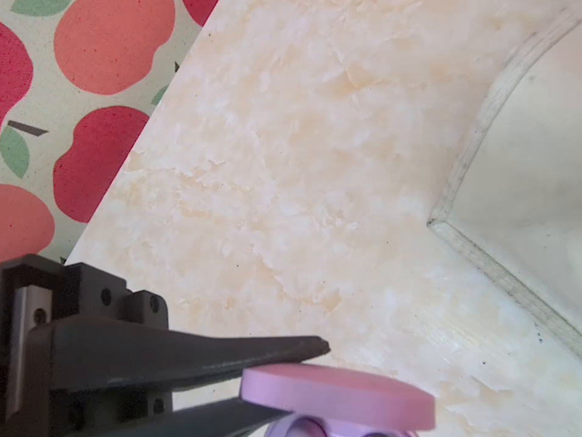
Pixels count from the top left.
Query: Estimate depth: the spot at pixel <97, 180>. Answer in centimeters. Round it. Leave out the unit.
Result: 63
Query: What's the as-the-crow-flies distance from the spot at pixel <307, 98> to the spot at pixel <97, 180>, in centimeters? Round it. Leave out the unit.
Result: 37
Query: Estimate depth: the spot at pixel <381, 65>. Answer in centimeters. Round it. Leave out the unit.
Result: 40
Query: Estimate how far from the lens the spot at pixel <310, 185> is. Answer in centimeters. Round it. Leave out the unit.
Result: 41
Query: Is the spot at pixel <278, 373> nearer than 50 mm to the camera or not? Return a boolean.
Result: false
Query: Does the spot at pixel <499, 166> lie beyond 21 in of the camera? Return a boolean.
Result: false
